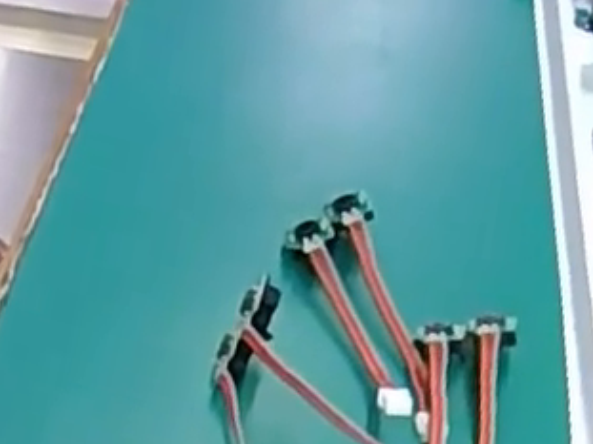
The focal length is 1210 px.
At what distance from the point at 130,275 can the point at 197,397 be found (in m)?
0.062

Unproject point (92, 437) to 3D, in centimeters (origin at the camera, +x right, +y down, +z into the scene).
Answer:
(-9.3, 9.8, 54.1)

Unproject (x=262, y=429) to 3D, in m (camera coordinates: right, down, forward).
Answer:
(-0.010, 0.063, 0.364)

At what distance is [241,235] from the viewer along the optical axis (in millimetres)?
513

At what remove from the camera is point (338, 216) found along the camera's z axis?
38.9 centimetres

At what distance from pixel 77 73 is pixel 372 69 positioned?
1.439ft

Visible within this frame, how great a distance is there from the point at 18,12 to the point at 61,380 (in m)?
0.405

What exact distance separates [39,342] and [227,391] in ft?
0.745

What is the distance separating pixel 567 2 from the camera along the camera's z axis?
488 millimetres

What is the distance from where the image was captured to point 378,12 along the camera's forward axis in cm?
48.0

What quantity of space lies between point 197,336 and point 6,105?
1.164 feet

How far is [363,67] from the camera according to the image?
460 millimetres

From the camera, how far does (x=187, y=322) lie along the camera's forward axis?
1.735 feet

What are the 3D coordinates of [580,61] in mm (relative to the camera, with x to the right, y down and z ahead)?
(101, -57, 462)

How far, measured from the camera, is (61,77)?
2.799 ft

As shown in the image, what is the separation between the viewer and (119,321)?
21.22 inches

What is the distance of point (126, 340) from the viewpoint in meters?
0.538
